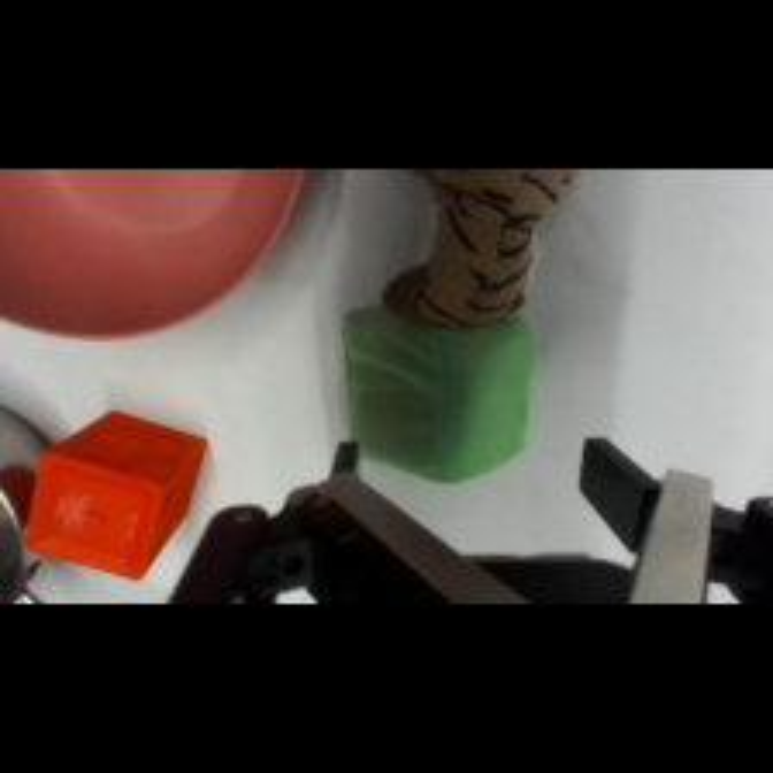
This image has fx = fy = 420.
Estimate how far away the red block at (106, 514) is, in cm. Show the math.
True size ≈ 7.5 cm
Edges: (92, 568), (133, 419)
Size in the image = sqrt((133 - 92)^2 + (568 - 419)^2) = 155 px
Distance = focal length * true size / size in the image = 420 * 7.5 / 155 = 20.3 cm
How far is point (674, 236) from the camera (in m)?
0.212
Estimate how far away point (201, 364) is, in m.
0.225
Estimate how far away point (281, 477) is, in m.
0.245
